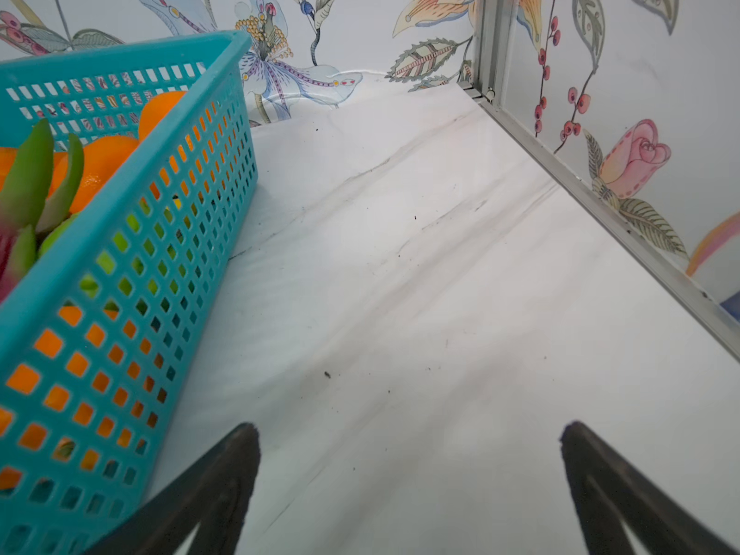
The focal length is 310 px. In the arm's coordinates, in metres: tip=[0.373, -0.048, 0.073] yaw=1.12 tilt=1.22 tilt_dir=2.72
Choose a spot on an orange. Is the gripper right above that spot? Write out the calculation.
Orange: pixel (105, 153)
Going straight down, the gripper lands at: (414, 483)
Gap right in the picture ≈ -0.242 m
Gap up in the picture ≈ 0.206 m
Picture right, in the arm's axes = (cos(yaw), sin(yaw)) = (cos(1.12), sin(1.12)) = (0.436, 0.900)
Picture up, in the arm's axes = (-sin(yaw), cos(yaw)) = (-0.900, 0.436)
Move = gap right × picture right + gap up × picture up = -0.242 × (0.436, 0.900) + 0.206 × (-0.900, 0.436) = (-0.291, -0.128) m
New position = tip + move = (0.373, -0.048) + (-0.291, -0.128) = (0.082, -0.176) m
Length of the move = √((-0.291)² + (-0.128)²) = 0.318 m
Lined up (within 0.02 m)? 0.318 ≥ 0.02, so no
